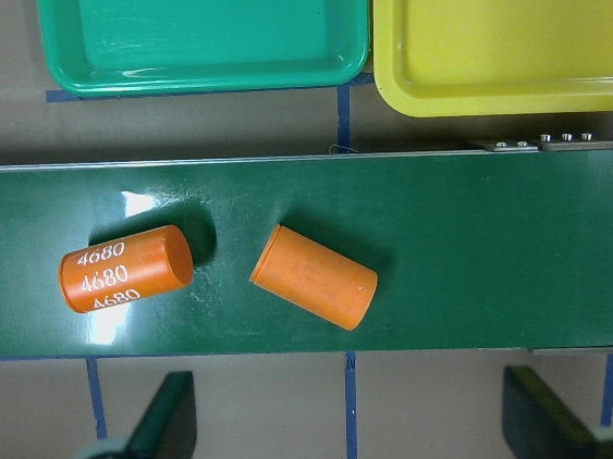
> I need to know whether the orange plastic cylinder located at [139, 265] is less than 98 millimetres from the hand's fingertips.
no
